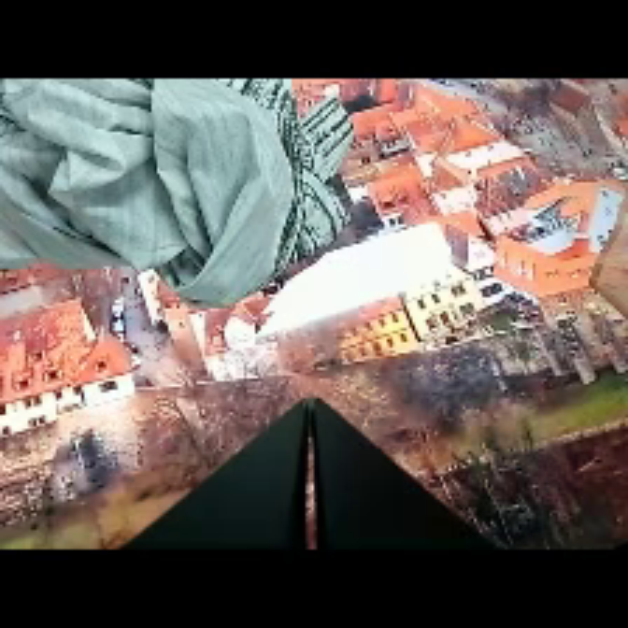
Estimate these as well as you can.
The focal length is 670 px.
**Question:** Along the viewing direction, how far away is the surface at (391,141)?
**Answer:** 22.4 inches

**Question:** Depth of the surface at (32,410) from the viewer?
**Answer:** 18.2 inches

**Question:** Is the surface at (60,405) more remote from the camera than the surface at (416,180)?
**Answer:** no

**Question:** Could you tell me how far apart the surface at (32,410) and the surface at (416,180) really are?
**Answer:** 13.4 inches

